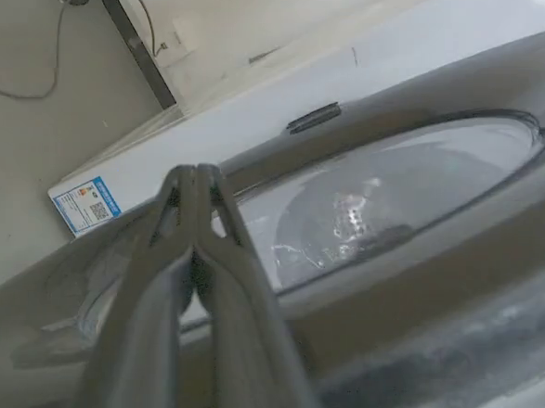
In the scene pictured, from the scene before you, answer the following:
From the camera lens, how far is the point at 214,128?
0.58m

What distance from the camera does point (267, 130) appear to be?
56.1cm

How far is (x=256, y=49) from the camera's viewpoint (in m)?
1.07

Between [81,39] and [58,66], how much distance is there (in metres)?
0.13

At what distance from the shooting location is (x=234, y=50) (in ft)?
3.56

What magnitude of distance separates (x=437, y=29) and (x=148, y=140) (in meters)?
0.39

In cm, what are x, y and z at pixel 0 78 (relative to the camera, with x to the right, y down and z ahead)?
(-47.5, -21.6, 71.1)

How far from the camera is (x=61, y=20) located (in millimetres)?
893

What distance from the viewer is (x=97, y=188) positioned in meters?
0.67

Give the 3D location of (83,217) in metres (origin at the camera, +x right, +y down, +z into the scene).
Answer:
(-0.307, 0.024, 0.702)

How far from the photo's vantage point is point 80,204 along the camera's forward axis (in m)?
0.69

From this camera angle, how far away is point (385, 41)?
0.49 metres

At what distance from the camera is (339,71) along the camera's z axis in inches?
20.10

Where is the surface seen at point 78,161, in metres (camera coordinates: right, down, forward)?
(-0.369, -0.077, 0.814)
